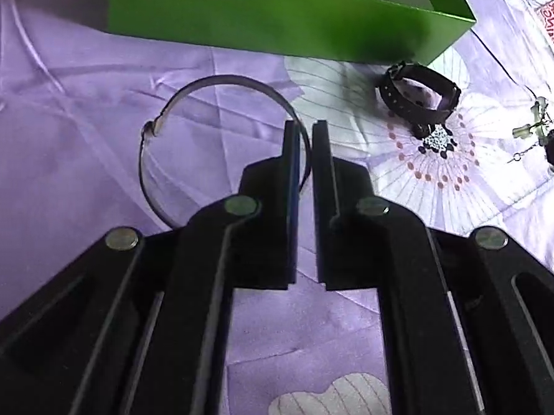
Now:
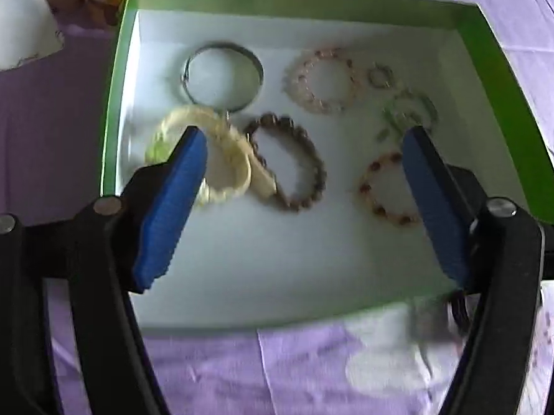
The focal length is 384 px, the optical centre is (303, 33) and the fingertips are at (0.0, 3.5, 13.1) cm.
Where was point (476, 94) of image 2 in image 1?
out of view
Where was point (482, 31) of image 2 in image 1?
out of view
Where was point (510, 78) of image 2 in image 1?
out of view
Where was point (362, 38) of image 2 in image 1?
out of view
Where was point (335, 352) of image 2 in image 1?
[279, 92]
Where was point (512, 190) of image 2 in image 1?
[420, 1]
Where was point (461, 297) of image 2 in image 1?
[388, 81]
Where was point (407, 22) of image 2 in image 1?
out of view
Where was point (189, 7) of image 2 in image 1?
out of view
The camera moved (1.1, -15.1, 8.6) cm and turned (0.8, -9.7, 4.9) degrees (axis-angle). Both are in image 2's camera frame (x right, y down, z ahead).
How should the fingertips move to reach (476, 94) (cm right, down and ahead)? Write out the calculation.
In image 1: out of view, so can't triangulate
Estimated depth: about 29.7 cm
Right of the camera: about 14.6 cm
Down from the camera: about 5.2 cm
Offset = (right, down, depth) - fingertips = (14.6, 5.2, 29.7) - (0.0, 3.5, 13.1) = (14.6, 1.7, 16.6) cm
If I closed now, would that point be between the fingertips? no
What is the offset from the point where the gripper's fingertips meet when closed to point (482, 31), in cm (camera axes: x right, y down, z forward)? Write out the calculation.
In image 1: out of view, so can't triangulate
Estimated depth: about 29.6 cm
Right of the camera: about 15.0 cm
Down from the camera: about -0.2 cm
Offset = (right, down, depth) - fingertips = (15.0, -0.2, 29.6) - (0.0, 3.5, 13.1) = (15.0, -3.7, 16.5) cm
If I closed now, would that point be between the fingertips? no
